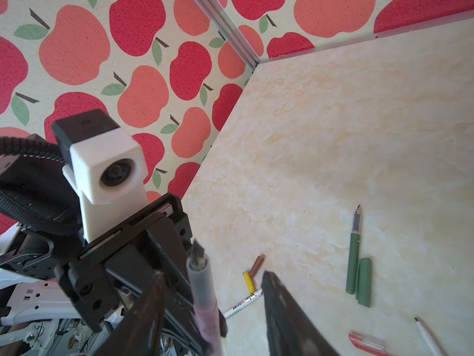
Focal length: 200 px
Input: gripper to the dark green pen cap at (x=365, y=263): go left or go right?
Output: right
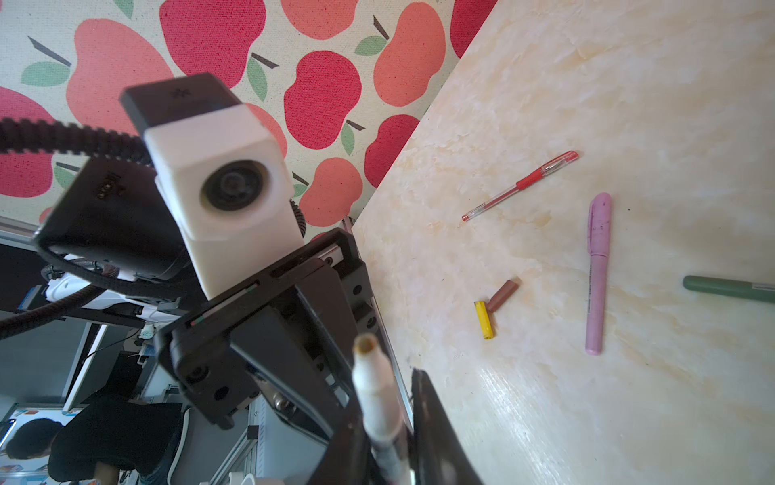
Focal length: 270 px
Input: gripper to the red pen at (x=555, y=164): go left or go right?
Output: right
